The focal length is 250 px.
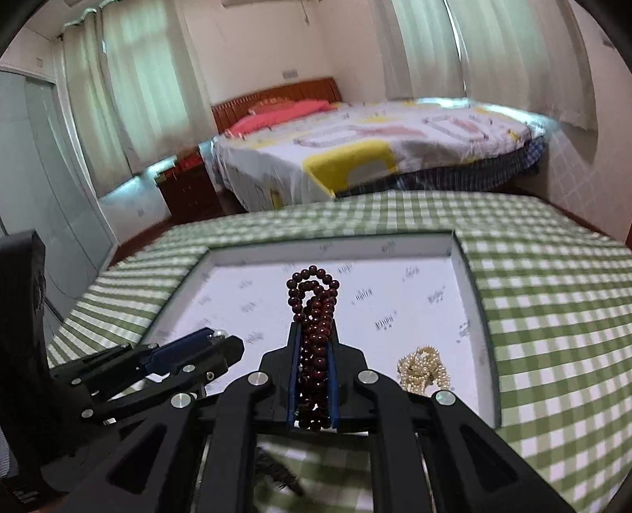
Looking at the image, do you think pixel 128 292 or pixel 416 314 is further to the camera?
pixel 128 292

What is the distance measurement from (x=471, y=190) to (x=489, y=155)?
0.166m

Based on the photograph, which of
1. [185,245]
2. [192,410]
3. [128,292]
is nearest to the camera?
[192,410]

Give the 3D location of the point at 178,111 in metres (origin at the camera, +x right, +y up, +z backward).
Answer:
(-1.259, 1.359, -1.783)

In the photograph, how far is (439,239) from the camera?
25.8 centimetres

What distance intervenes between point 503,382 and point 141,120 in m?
2.643

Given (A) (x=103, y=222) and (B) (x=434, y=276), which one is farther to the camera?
(A) (x=103, y=222)

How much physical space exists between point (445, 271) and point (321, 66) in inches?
115.23

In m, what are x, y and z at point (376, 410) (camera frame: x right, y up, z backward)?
(0.018, -0.045, -0.062)

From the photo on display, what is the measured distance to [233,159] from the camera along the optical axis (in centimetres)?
123.9

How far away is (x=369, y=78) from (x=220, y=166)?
5.240ft

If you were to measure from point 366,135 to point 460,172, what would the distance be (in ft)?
1.048

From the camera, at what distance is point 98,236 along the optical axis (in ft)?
5.555

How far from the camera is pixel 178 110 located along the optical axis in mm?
1780

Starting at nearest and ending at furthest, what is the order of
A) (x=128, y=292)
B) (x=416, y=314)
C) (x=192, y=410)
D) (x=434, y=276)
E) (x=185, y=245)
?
1. (x=192, y=410)
2. (x=416, y=314)
3. (x=434, y=276)
4. (x=128, y=292)
5. (x=185, y=245)

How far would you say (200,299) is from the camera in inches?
12.08

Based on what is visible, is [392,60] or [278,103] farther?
[278,103]

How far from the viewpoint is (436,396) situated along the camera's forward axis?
6.4 centimetres

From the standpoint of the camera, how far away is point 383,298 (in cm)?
24.0

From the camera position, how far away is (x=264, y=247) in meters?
0.323

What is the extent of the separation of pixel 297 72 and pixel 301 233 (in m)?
2.668

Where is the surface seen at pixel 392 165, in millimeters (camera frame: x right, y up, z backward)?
(178, 212, -538)

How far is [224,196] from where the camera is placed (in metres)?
2.317
